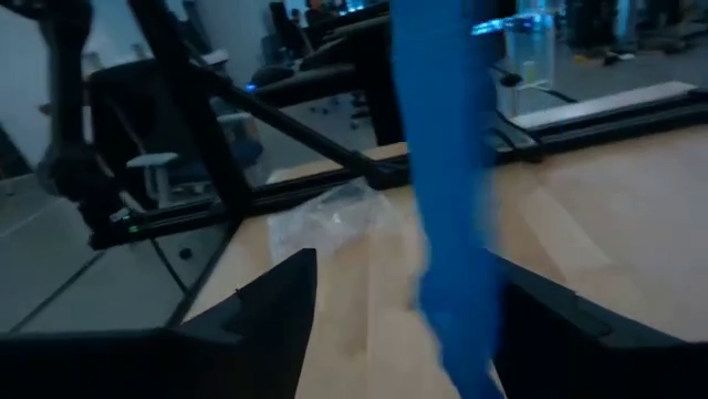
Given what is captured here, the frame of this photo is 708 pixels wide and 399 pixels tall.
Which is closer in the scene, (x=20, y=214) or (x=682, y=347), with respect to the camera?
(x=682, y=347)

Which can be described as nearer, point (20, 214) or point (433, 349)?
point (433, 349)

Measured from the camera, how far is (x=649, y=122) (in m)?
0.479

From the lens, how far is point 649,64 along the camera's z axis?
3160 millimetres

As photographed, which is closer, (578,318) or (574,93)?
(578,318)

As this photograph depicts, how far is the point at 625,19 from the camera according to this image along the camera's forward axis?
12.459 feet

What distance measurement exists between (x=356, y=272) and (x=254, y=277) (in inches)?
5.03

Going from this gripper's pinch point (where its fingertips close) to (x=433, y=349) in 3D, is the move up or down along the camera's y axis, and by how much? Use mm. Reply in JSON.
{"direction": "down", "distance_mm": 96}

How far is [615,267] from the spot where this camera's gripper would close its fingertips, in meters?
0.283

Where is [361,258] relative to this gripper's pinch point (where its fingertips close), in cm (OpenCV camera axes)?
(-0.6, 4.6, 29.3)

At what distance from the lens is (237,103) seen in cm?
48.9

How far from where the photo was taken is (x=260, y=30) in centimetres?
488.3

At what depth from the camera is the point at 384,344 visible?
292mm

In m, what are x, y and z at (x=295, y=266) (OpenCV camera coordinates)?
(-0.015, 0.016, 0.089)

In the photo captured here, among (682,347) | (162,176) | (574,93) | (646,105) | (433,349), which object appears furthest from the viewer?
(574,93)

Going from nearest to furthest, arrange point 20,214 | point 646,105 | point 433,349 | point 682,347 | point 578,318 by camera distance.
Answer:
point 682,347, point 578,318, point 433,349, point 646,105, point 20,214

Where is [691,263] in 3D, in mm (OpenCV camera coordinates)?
(268, 50, 284)

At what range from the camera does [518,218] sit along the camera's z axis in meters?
0.393

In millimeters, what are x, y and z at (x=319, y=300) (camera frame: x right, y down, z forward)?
(-38, 99, 359)

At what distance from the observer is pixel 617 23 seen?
3886mm

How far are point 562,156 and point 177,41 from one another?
52.7 cm

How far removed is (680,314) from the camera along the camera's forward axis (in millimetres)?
249

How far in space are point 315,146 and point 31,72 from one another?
4.682m

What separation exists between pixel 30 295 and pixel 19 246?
3.968 feet

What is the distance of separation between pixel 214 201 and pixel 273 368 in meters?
0.598

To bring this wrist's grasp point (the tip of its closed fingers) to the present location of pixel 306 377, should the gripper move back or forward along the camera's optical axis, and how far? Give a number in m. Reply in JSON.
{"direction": "forward", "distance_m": 0.173}

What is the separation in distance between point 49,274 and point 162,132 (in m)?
1.359
